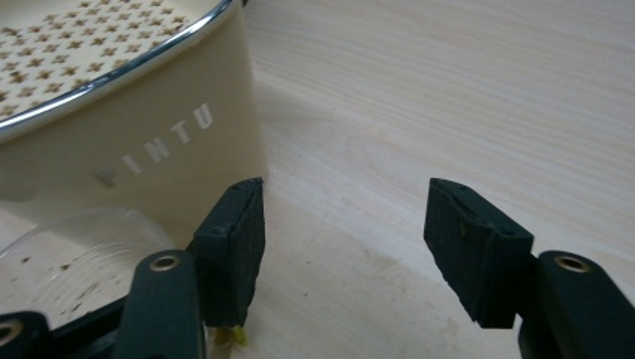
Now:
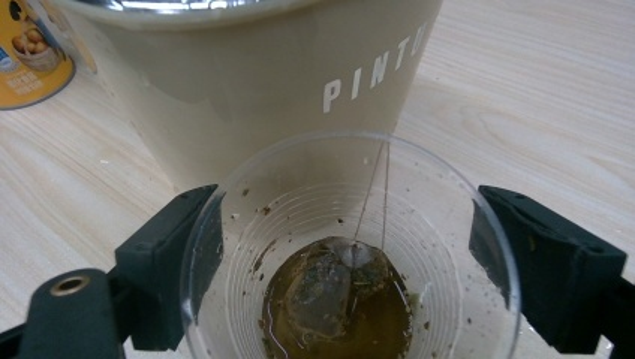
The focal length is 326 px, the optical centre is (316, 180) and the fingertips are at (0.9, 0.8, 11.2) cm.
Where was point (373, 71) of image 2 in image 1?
[149, 152]
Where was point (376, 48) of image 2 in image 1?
[137, 139]
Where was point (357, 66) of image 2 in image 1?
[120, 155]
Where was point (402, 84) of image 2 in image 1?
[210, 148]
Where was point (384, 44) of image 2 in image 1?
[145, 134]
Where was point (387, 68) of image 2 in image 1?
[168, 146]
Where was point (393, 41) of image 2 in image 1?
[156, 130]
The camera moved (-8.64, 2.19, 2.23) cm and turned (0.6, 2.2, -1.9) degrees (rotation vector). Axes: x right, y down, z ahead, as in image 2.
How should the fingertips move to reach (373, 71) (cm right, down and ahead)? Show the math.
Same point in image 1: (149, 152)
Lens distortion: small
With the camera's turn undone = (149, 152) rotated by (-0.6, -2.2, 1.9) degrees = (134, 149)
Shift in x = 134 - 373 = -239 px
Pixels from centre = 134 - 316 = -182 px
Depth = (focal length * move right - pixels from centre * move ahead) / shift = (326 * (-8.64) - (-182) * 2.23) / (-239) = (-2816.64 - (-405.86)) / (-239) = -2410.78 / (-239) = 10.1 cm
Right of the camera = (x - centre x) * depth / focal length = (373 - 316) * 10.1 / 326 = 1.8 cm
Down from the camera = (y - centre y) * depth / focal length = (71 - 180) * 10.1 / 326 = -3.4 cm
From the fingertips = (right, down, depth) - fingertips = (1.8, -3.4, 10.1) - (0.9, 0.8, 11.2) = (0.9, -4.2, -1.1) cm
If I closed now, would that point be between the fingertips? no
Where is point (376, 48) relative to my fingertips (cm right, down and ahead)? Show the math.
Same point in image 1: (137, 139)
Lens distortion: small
With the camera's turn undone = (137, 139) rotated by (-0.6, -2.2, 1.9) degrees = (122, 135)
Shift in x = 122 - 376 = -254 px
Pixels from centre = 122 - 316 = -194 px
Depth = (focal length * move right - pixels from centre * move ahead) / shift = (326 * (-8.64) - (-194) * 2.23) / (-254) = (-2816.64 - (-432.62)) / (-254) = -2384.02 / (-254) = 9.4 cm
Right of the camera = (x - centre x) * depth / focal length = (376 - 316) * 9.4 / 326 = 1.7 cm
Down from the camera = (y - centre y) * depth / focal length = (48 - 180) * 9.4 / 326 = -3.8 cm
From the fingertips = (right, down, depth) - fingertips = (1.7, -3.8, 9.4) - (0.9, 0.8, 11.2) = (0.8, -4.6, -1.8) cm
If I closed now, would that point be between the fingertips? no
